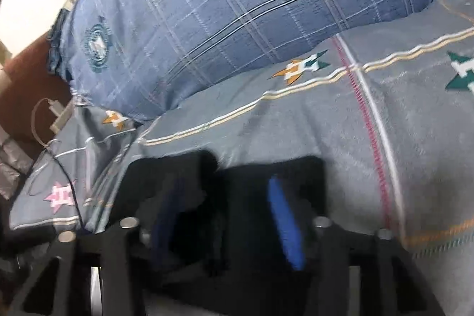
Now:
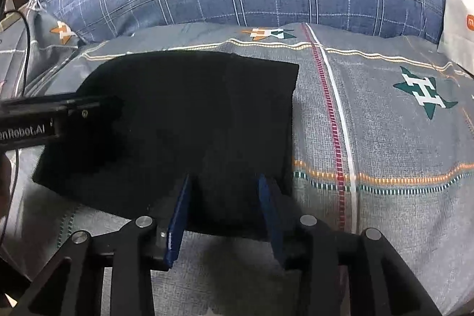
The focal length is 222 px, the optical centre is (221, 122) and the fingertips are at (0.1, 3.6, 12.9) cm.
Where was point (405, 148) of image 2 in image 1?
[468, 178]
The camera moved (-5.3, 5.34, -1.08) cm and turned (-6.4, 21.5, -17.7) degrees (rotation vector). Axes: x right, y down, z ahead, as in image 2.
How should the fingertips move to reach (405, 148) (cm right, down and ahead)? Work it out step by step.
In image 1: (468, 178)
Lens distortion: too large to triangulate
Depth by eye ≈ 15.5 cm
Right of the camera ≈ 17.5 cm
Down from the camera ≈ 2.5 cm
From the fingertips = (right, down, depth) − fingertips = (17.5, 2.5, 15.5) − (0.1, 3.6, 12.9) = (17.4, -1.1, 2.6) cm
Would the fingertips close on that exact spot? no
